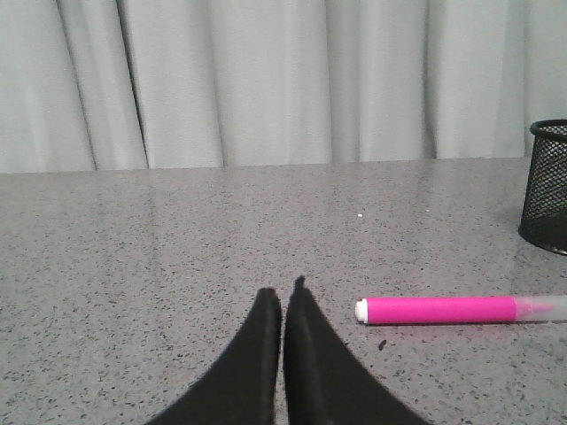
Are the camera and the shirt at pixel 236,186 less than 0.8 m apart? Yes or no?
This photo doesn't show any shirt.

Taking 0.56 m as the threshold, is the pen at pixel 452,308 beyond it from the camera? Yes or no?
no

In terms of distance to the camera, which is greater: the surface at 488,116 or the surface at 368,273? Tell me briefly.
Looks like the surface at 488,116.

